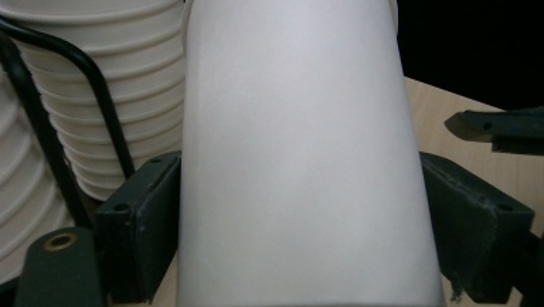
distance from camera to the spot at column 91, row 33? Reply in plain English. Looks like 124 mm.
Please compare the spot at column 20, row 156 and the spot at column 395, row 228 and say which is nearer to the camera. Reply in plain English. The spot at column 395, row 228 is closer to the camera.
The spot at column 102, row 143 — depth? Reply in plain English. It's roughly 161 mm from the lens.
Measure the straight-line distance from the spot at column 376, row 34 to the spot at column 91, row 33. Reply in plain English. roughly 113 mm
